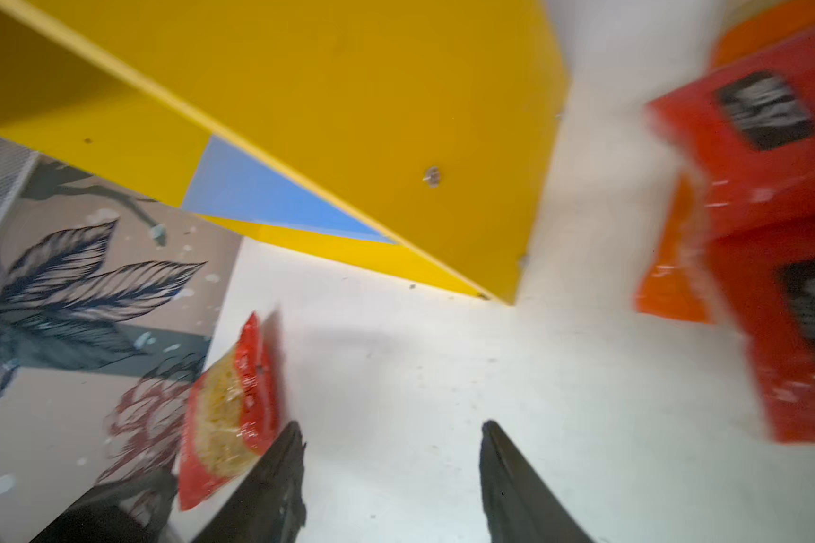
The side of the gripper that the red macaroni bag located at (231, 426) is on is the left.
